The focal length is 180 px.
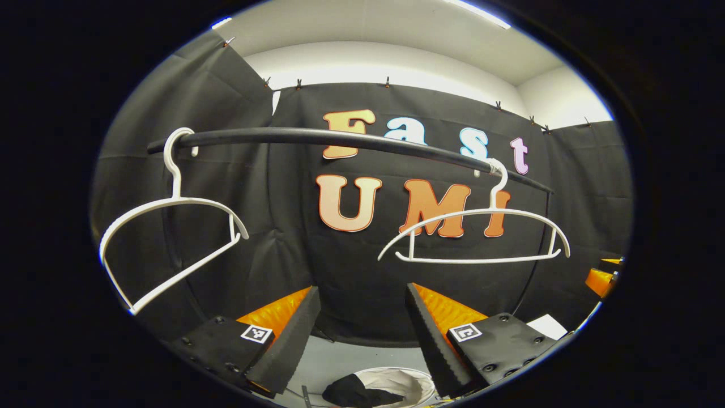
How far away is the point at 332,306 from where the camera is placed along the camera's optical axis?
96.2cm

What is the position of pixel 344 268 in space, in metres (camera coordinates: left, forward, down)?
(0.097, 0.933, 0.384)

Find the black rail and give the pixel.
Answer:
(317, 136)

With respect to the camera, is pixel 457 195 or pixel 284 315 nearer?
pixel 284 315

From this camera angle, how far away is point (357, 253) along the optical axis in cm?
91.8

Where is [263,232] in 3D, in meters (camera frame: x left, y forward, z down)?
(0.495, 0.805, 0.150)

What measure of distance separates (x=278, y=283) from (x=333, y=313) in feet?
1.412

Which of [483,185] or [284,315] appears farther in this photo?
[483,185]

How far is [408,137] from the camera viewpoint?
2.873 ft

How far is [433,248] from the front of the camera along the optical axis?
0.876 meters

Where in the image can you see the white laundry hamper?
(408, 382)

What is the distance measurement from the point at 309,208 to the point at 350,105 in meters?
0.717

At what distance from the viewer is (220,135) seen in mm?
132

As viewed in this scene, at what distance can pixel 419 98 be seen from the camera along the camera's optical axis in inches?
34.62

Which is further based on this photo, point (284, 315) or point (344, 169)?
point (344, 169)

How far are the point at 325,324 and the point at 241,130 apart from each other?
4.307ft

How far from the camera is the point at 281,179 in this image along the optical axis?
892 mm

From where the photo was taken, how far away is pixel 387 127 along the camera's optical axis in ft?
2.929

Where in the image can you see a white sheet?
[546, 326]

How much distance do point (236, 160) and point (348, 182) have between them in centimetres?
55.8
